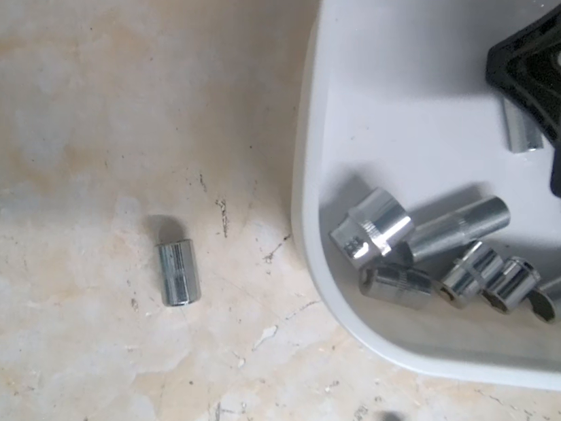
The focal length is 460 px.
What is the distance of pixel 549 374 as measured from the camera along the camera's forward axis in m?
0.169

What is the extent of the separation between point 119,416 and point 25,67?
6.13 inches

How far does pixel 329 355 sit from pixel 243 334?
0.042m

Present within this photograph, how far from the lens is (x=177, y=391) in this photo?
0.206 meters

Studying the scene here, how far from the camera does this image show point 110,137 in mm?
200

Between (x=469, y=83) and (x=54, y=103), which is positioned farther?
(x=469, y=83)

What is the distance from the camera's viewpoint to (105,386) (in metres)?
0.199

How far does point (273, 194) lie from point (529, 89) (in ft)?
0.349

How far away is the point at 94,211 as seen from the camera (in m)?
0.198

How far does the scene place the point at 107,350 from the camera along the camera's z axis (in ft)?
0.654

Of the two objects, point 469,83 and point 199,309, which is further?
point 469,83

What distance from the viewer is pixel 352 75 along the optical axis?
22.0 cm

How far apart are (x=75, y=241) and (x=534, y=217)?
8.50 inches

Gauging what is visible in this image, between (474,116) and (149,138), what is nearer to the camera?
(149,138)

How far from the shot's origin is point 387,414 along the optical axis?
228 mm

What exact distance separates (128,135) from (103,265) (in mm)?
57

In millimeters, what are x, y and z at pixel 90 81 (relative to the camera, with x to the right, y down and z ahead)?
(-88, -56, 198)

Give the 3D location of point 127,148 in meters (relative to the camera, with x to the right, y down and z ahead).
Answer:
(-0.071, -0.027, 0.201)

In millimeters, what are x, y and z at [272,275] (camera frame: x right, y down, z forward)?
(-6, 28, 216)

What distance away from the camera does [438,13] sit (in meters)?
0.228

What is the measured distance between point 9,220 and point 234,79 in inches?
4.72
